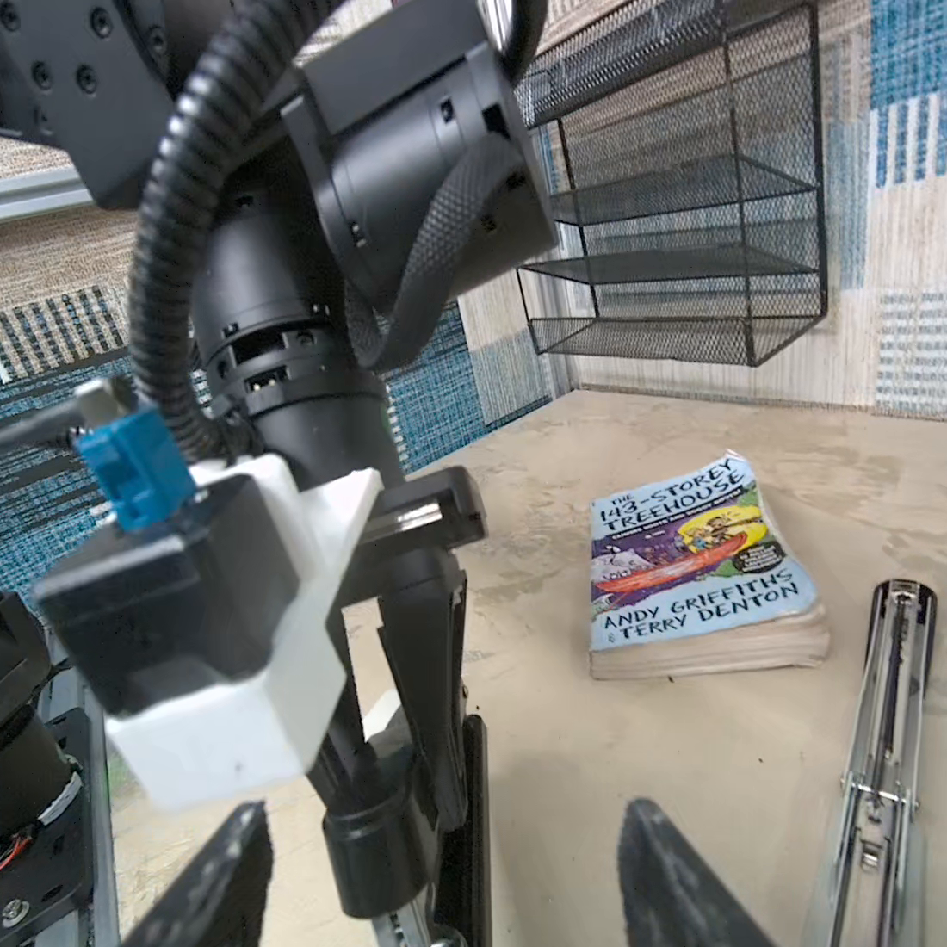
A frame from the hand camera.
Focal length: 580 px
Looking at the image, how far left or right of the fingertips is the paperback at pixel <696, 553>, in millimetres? right: 177
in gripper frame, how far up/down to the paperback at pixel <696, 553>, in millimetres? down: 119
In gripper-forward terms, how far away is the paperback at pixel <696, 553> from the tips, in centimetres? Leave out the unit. 28.1
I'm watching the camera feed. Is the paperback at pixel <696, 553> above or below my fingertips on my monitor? above
